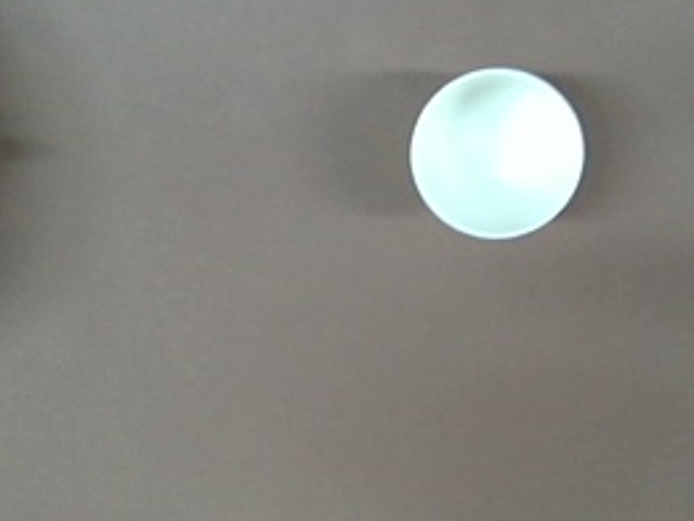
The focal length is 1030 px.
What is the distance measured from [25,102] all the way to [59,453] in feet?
0.68

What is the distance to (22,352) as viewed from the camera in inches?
23.71

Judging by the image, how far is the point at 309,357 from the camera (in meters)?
0.58

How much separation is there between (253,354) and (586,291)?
0.19 m

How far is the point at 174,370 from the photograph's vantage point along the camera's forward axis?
1.954ft

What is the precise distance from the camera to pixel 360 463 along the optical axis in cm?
59.9

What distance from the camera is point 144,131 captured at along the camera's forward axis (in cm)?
56.0

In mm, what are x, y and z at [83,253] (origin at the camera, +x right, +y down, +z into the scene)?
(-146, -4, 582)

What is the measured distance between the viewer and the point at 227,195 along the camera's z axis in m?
0.56

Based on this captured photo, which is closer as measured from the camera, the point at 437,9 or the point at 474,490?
the point at 437,9

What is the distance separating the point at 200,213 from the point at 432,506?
215 millimetres

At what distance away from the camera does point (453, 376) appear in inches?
22.78

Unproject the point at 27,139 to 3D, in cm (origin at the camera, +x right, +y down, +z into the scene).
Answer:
(-17.2, -6.6, 56.8)

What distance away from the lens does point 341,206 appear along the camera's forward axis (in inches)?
22.02

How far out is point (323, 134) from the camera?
1.804 feet

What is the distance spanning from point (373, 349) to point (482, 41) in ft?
0.59

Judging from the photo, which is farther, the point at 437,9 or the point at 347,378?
the point at 347,378

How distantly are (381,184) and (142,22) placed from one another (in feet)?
0.50

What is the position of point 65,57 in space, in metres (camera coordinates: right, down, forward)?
(-0.149, -0.108, 0.554)

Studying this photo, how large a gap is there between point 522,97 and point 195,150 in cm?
18.6
